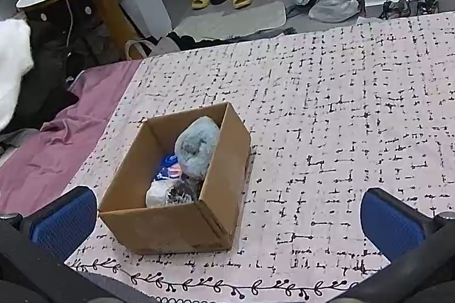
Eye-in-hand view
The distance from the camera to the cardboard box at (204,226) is 45 cm.
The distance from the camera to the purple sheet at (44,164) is 81 cm.
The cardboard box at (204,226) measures 18 cm across.
